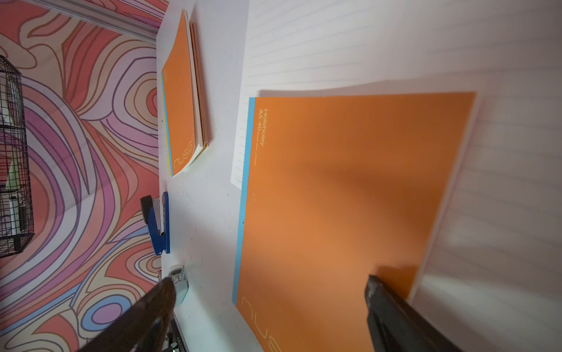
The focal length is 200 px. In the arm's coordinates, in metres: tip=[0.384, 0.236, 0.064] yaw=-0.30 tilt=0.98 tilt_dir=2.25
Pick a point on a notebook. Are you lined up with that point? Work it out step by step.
Notebook: pixel (186, 143)
Where the gripper would land, going straight down: (332, 263)
Error right in the picture ≈ -0.265 m
Error up in the picture ≈ 0.104 m
Picture right, in the arm's axes = (cos(yaw), sin(yaw)) = (cos(-0.30), sin(-0.30)) = (0.955, -0.296)
Picture up, in the arm's axes = (-sin(yaw), cos(yaw)) = (0.296, 0.955)
Move = error right × picture right + error up × picture up = -0.265 × (0.955, -0.296) + 0.104 × (0.296, 0.955) = (-0.222, 0.178) m
Goal = tip + move = (0.384, 0.236) + (-0.222, 0.178) = (0.162, 0.414) m
Distance to move = √((-0.222)² + 0.178²) = 0.285 m
Lined up (within 0.02 m)? 0.285 ≥ 0.02, so no
